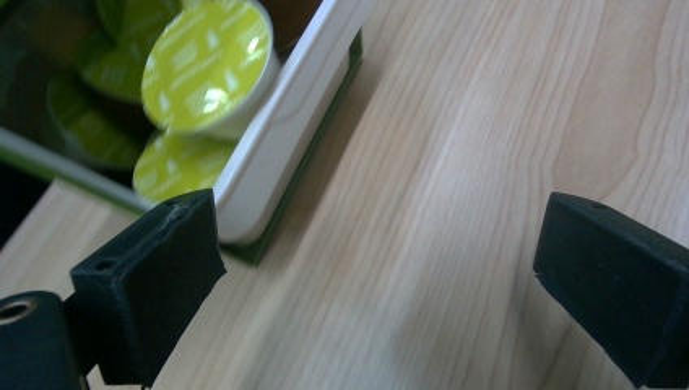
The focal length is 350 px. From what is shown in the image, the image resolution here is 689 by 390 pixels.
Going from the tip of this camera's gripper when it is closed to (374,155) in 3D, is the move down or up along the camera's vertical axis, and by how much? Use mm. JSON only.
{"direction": "up", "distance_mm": 27}

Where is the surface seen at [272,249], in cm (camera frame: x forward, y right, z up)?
(17.7, -3.6, -2.7)

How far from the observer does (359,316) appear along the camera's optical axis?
0.14 m

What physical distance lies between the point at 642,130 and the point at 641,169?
0.01m

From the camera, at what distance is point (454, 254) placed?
131 millimetres

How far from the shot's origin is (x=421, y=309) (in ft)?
0.42

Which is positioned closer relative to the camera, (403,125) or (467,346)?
(467,346)

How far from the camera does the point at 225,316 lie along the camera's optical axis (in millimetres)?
172

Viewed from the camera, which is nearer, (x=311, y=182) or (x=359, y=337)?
(x=359, y=337)

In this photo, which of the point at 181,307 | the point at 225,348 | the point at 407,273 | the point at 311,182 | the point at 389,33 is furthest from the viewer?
the point at 389,33

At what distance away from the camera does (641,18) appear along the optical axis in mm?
139

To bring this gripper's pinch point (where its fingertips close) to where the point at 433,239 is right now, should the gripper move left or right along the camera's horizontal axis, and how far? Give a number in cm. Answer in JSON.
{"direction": "right", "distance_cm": 2.5}

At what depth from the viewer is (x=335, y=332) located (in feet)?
0.46

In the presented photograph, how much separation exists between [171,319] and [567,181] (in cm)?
12.9

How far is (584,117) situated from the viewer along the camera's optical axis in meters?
0.13

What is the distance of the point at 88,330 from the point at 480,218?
121 millimetres

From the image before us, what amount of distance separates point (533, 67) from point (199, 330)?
199 millimetres

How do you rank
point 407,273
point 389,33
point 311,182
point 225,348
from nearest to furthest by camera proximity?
point 407,273 < point 225,348 < point 311,182 < point 389,33

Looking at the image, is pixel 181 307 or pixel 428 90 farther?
pixel 428 90

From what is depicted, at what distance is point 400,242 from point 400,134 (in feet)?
0.19

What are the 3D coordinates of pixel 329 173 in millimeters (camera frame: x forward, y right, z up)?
(183, -8, 12)

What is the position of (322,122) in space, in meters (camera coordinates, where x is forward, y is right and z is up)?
(0.204, -0.013, 0.042)

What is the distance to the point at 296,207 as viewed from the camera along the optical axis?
0.18 m

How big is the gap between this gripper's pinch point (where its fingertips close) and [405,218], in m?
0.04

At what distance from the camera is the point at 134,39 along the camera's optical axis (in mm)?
150

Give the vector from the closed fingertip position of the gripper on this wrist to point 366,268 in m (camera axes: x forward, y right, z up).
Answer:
(0.033, -0.001, -0.023)

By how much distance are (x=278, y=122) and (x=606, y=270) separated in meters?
0.10
